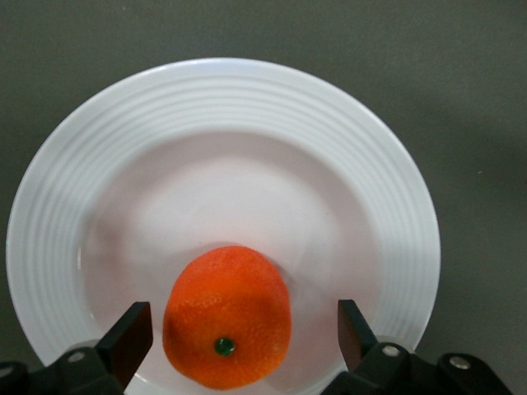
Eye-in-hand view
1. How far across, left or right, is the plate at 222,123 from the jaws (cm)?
About 1.0cm to the left.
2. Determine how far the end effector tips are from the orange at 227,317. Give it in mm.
I estimate 30mm.
